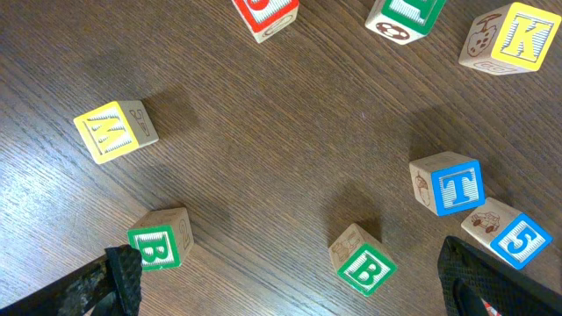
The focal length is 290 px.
fingertip-to-green-faced block @ [362, 262] distance: 11cm
the red-printed block @ [268, 14] offset from fingertips: 1cm to the left, 7cm up and 10cm forward
the blue-printed cube @ [448, 181] L/R of the fingertips: right
TCP approach distance the blue-printed cube @ [448, 181]: 8cm
